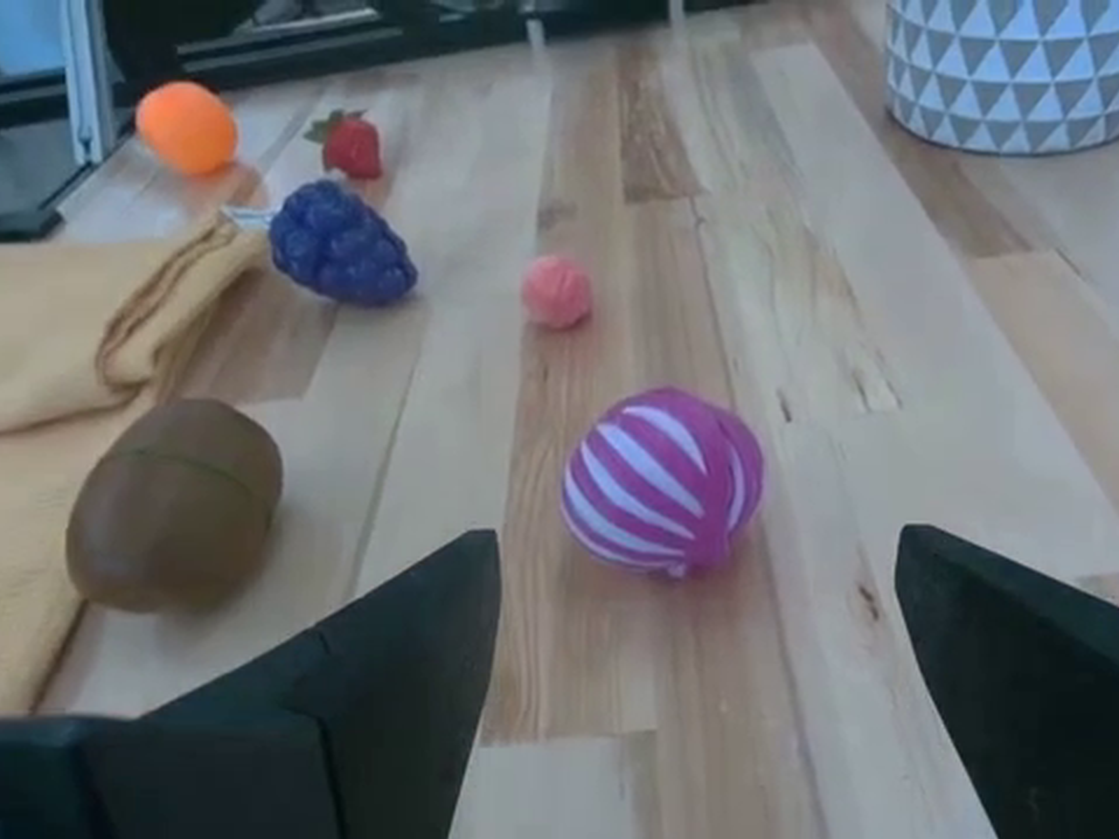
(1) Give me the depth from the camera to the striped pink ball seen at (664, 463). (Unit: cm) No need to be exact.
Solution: 18 cm
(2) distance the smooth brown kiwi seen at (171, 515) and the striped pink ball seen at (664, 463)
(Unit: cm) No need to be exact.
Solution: 14 cm
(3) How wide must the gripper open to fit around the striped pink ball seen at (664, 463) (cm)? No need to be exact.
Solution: 5 cm
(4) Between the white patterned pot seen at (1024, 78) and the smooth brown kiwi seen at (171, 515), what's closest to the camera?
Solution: the smooth brown kiwi
